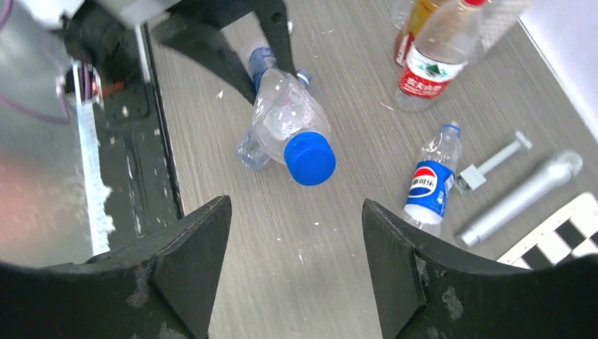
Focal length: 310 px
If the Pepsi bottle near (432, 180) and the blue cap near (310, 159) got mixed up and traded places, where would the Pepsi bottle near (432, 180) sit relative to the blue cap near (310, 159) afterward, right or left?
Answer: left
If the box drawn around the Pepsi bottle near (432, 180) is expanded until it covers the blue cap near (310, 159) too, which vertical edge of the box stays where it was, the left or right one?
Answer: right
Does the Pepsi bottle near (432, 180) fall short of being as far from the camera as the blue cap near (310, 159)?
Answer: no
